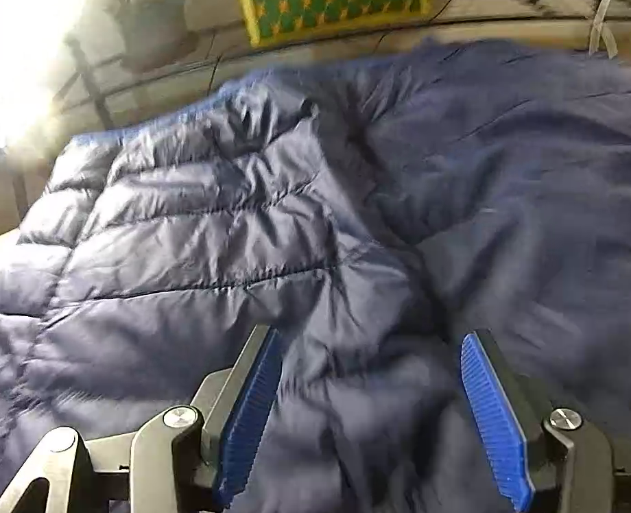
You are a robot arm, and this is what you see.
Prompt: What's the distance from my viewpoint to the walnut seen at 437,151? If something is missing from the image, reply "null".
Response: null

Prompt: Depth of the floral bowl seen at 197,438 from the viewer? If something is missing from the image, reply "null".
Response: null

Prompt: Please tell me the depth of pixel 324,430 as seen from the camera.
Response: approx. 0.122 m

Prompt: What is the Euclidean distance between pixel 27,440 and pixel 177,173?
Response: approx. 0.172 m

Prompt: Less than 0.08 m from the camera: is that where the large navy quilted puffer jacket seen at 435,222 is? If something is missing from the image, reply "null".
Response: no

